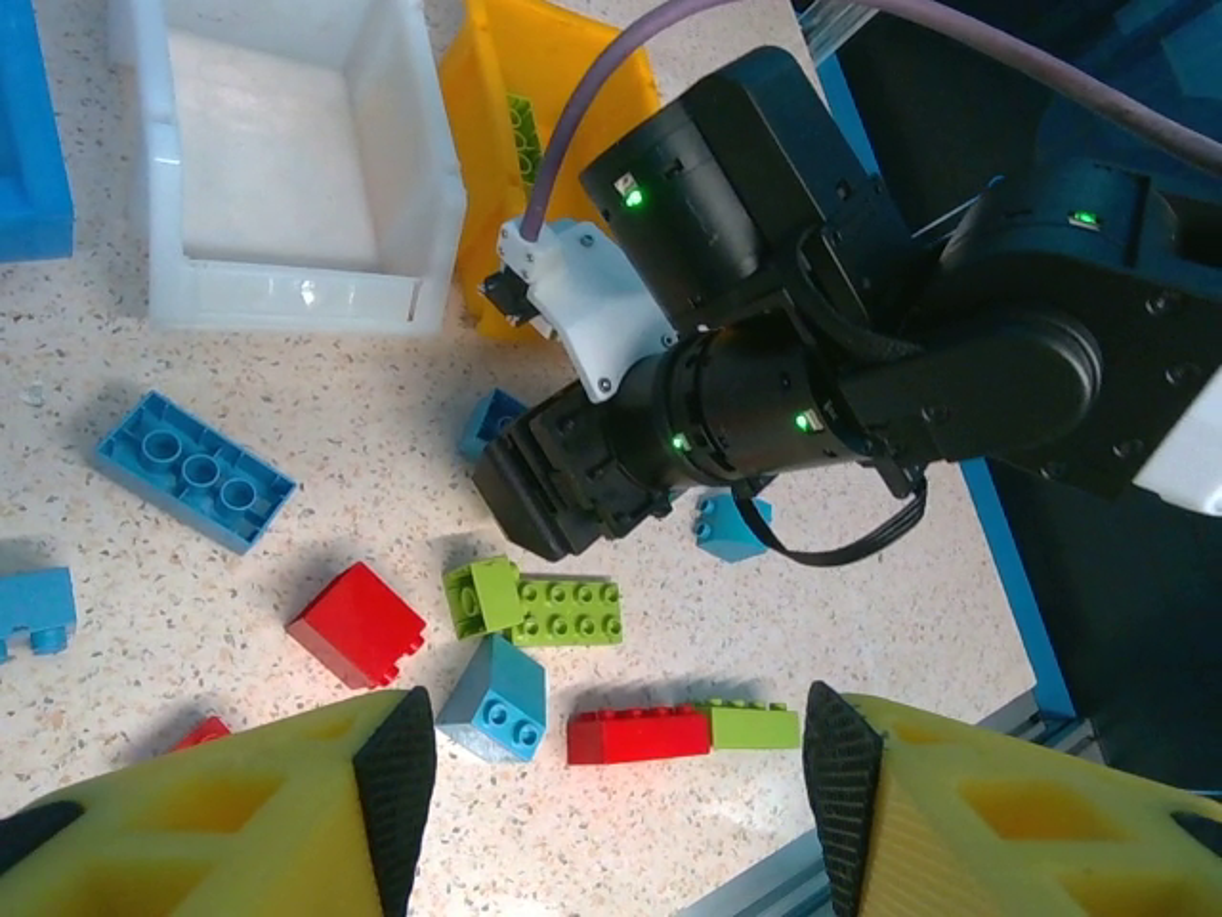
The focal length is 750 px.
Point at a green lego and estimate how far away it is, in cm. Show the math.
Location: (545, 604)
Opposite edges: (564, 581), (564, 644)
Size in pixels = 644 - 581 = 63 px
Physical size ~ 3.1 cm
Distance from the camera = focal length * physical size / size in pixels = 750 * 3.1 / 63 = 36.9 cm
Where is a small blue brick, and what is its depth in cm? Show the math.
Location: (493, 698)
Opposite edges: (476, 753), (530, 658)
Size in pixels = sqrt((530 - 476)**2 + (753 - 658)**2) = 109 px
Physical size ~ 4.7 cm
Distance from the camera = focal length * physical size / size in pixels = 750 * 4.7 / 109 = 32.3 cm
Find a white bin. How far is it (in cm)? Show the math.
Location: (287, 297)
Opposite edges: (142, 168), (459, 168)
Size in pixels = 459 - 142 = 317 px
Physical size ~ 12.2 cm
Distance from the camera = focal length * physical size / size in pixels = 750 * 12.2 / 317 = 28.9 cm
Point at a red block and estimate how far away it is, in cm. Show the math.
Location: (356, 621)
Opposite edges: (322, 593), (398, 668)
Size in pixels = sqrt((398 - 322)**2 + (668 - 593)**2) = 107 px
Physical size ~ 4.2 cm
Distance from the camera = focal length * physical size / size in pixels = 750 * 4.2 / 107 = 29.4 cm
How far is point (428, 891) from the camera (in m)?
0.302
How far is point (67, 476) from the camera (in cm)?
27.5
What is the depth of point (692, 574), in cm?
43.7
